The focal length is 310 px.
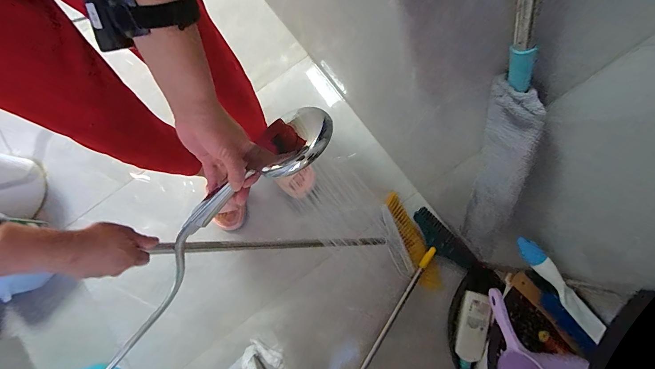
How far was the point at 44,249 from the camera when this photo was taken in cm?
36.1

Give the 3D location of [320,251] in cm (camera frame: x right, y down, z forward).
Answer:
(-2.1, 20.5, 95.5)

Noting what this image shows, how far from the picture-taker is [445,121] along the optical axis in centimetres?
54.4

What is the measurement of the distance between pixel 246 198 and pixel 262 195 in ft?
0.158

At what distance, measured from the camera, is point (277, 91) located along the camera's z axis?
1041 millimetres

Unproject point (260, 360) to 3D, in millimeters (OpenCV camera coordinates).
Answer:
(-195, 512, 908)

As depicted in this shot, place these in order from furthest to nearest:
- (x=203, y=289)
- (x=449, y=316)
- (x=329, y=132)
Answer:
(x=203, y=289), (x=449, y=316), (x=329, y=132)

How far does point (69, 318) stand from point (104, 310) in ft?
0.345

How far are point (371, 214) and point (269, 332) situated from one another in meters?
0.470

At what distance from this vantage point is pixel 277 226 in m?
0.962

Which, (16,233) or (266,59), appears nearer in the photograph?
(16,233)

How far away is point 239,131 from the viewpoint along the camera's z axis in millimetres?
406

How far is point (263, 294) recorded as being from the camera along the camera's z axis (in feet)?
3.166

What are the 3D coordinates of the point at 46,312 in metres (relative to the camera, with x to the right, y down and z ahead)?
(-0.867, 0.396, 0.961)

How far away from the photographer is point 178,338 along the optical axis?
3.127 feet

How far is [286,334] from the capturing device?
0.933m

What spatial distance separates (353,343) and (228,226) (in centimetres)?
50.3

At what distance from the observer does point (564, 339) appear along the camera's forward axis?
1.909 ft

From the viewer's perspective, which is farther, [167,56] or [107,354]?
[107,354]

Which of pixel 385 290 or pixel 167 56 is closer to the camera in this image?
pixel 167 56

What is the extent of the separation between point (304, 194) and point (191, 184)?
38.2 cm

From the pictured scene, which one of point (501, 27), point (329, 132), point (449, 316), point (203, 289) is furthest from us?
point (203, 289)

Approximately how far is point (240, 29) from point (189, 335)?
0.998 meters
